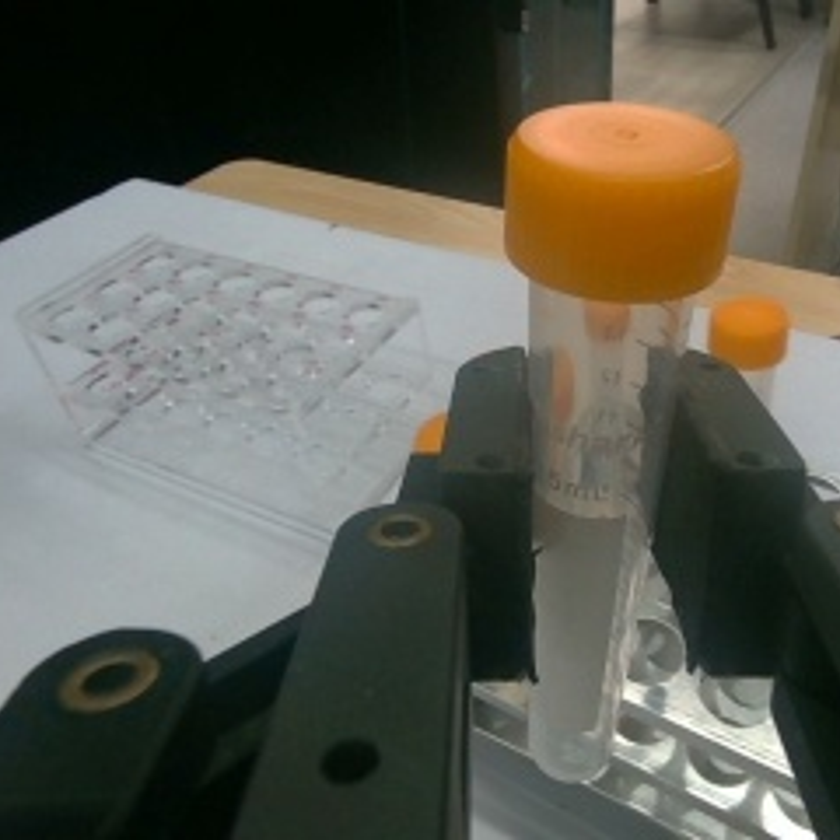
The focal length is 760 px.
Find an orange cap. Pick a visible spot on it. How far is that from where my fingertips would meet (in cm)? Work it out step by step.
Where the fingertips would meet: pixel (595, 464), depth ≈ 11.2 cm
Orange cap: pixel (750, 323), depth ≈ 19.8 cm
Ahead = object depth - fingertip depth = 19.8 - 11.2 = 8.6 cm
Right of the fingertips ≈ 4.7 cm
Down from the fingertips ≈ -3.1 cm
Distance = √(ahead² + right² + down²) = √(8.6² + 4.7² + (-3.1)²) = 10.3 cm
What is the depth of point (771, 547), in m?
0.08
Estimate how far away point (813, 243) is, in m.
1.72
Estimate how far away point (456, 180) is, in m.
1.56
